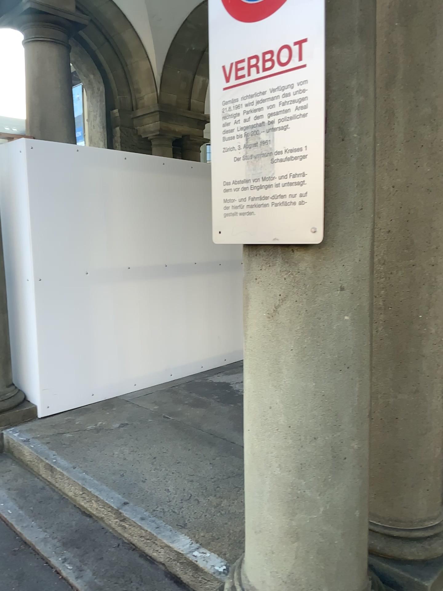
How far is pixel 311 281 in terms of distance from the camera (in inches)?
54.8

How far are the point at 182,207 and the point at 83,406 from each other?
2030 millimetres

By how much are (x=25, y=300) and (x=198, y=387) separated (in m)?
1.69

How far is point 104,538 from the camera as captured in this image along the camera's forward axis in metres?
2.51

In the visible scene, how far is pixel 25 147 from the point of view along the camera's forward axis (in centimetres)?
366

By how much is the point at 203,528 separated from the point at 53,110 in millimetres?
3179

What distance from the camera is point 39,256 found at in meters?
3.71

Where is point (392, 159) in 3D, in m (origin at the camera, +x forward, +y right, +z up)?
(1.86, 0.65, 0.49)

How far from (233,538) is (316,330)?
138cm

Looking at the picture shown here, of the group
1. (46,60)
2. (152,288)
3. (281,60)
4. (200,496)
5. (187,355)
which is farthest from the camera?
(187,355)

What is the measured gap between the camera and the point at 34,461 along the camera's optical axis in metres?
3.15

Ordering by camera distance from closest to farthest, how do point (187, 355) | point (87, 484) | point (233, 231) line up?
point (233, 231), point (87, 484), point (187, 355)

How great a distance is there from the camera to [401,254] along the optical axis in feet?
6.19

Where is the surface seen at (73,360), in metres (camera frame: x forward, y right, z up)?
(3.97, -1.19, -0.58)

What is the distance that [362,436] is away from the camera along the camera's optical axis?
148 cm

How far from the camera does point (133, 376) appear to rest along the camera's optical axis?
440cm

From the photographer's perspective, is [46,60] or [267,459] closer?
[267,459]

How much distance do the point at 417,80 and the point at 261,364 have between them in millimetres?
1206

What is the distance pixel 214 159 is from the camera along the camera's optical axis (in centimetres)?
153

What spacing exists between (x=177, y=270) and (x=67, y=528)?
102 inches

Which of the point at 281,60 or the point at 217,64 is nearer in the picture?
the point at 281,60

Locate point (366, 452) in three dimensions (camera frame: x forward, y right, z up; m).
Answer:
(1.98, 0.59, -0.66)
